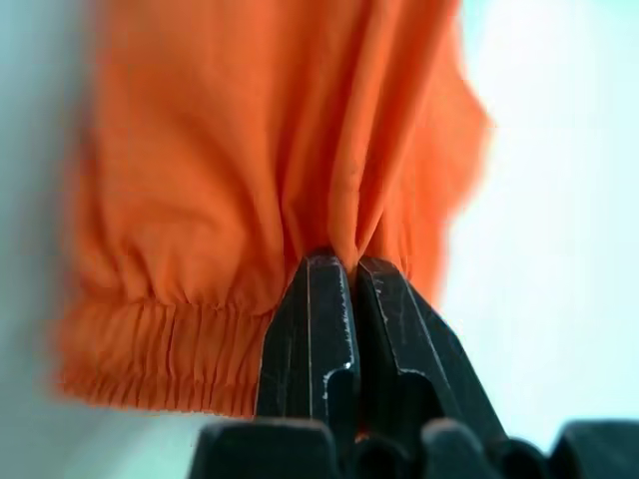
Let me know the depth of the point at [439, 343]. [centimetres] Number only.
=> 6.4
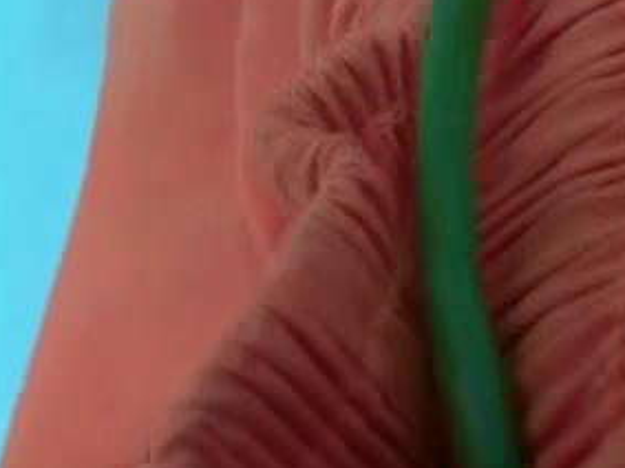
Let me know the depth of the point at [294, 151]. [centimetres] Number only.
=> 10.1
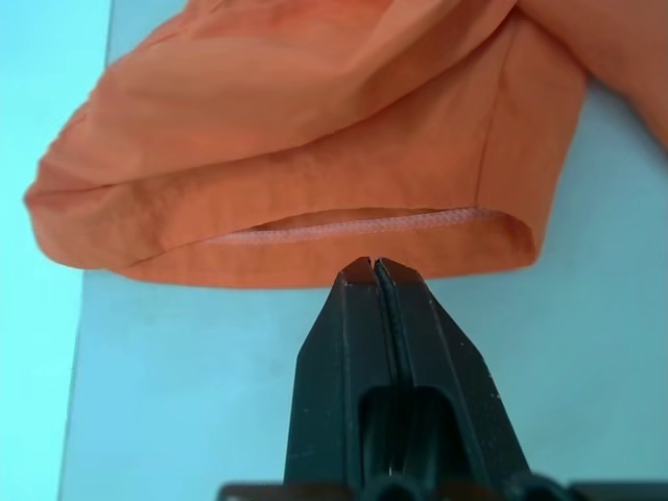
Let me know the depth of the point at [229, 114]. [centimetres] Number only.
=> 14.2
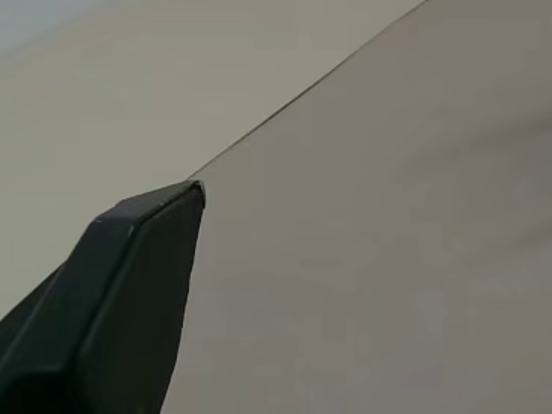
Let me know the depth of the point at [334, 82]. [centimetres] Number only.
=> 46.1
